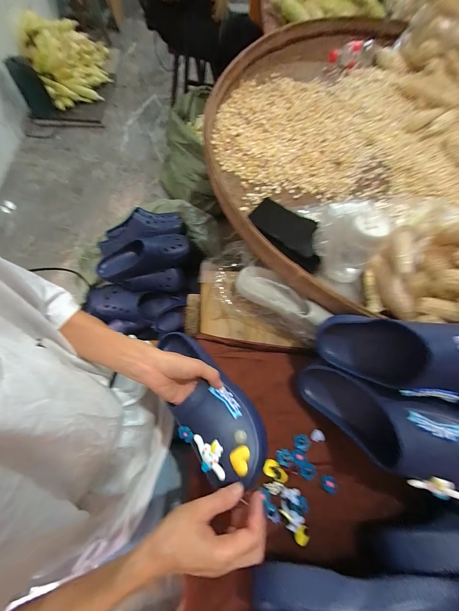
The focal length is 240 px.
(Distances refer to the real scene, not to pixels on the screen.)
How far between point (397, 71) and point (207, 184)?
0.890 metres

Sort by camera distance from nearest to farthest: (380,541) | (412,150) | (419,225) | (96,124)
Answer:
(380,541) → (419,225) → (412,150) → (96,124)

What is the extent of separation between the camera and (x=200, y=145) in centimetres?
119.5

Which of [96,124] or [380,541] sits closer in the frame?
[380,541]

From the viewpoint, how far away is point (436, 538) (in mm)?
324

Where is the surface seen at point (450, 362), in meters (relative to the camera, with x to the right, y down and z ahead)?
(0.278, 0.072, 0.301)

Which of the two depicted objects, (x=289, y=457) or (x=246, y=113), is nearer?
(x=289, y=457)

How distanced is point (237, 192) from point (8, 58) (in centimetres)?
236.4

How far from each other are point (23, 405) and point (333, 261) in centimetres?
52.4

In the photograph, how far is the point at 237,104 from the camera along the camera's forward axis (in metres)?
0.746

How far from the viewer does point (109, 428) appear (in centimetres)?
31.4

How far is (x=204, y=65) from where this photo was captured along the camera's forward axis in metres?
1.438

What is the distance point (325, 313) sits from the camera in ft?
1.451

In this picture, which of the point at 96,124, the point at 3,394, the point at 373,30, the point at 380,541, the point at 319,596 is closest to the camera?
the point at 3,394

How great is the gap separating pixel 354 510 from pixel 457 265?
440mm

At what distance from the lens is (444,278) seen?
0.378 m

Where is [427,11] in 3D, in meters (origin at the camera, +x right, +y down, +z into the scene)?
(0.649, -0.965, 0.785)

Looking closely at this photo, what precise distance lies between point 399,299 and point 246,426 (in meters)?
0.352

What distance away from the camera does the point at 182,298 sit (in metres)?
0.869

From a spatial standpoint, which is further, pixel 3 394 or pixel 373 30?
pixel 373 30

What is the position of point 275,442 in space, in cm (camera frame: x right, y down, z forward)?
(8.1, 24.4, 42.7)

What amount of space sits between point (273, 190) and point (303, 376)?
469 mm

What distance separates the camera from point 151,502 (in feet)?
1.506
